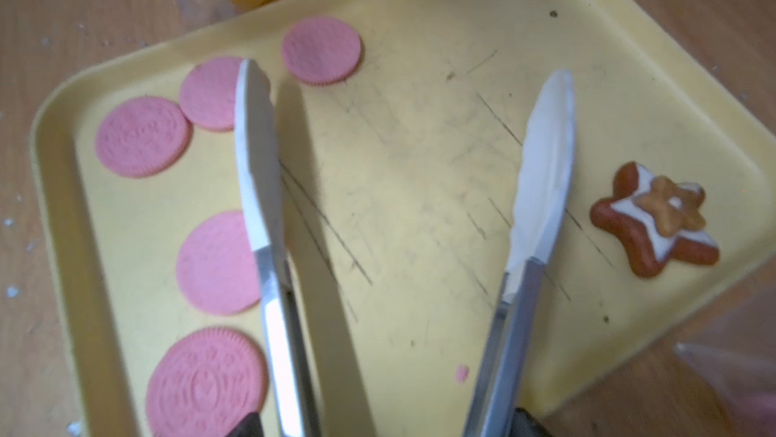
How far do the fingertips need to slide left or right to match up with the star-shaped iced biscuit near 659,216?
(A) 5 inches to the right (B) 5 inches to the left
A
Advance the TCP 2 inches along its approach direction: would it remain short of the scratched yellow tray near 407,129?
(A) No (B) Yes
B
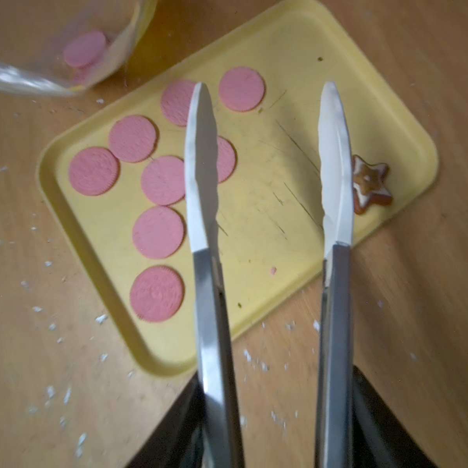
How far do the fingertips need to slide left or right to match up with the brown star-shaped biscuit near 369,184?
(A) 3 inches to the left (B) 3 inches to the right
B
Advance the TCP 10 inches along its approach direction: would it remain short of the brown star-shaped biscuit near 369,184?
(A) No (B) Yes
A
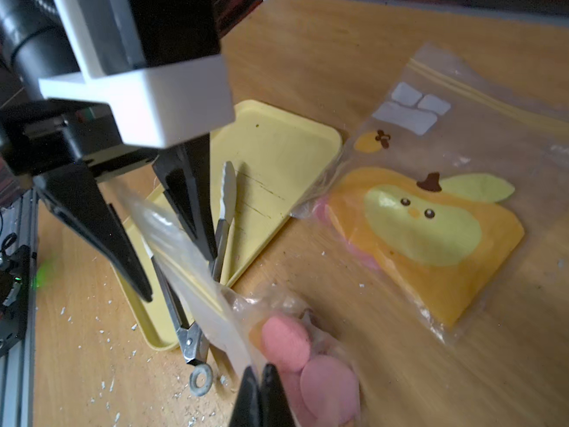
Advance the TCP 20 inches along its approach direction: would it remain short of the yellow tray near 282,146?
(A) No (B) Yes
A
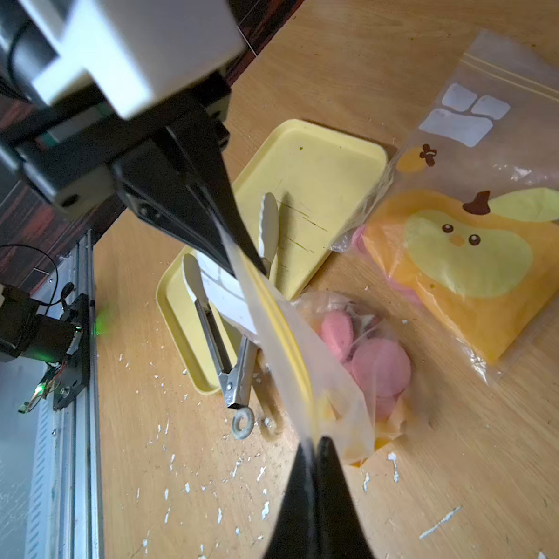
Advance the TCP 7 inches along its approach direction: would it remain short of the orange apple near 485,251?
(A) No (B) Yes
A
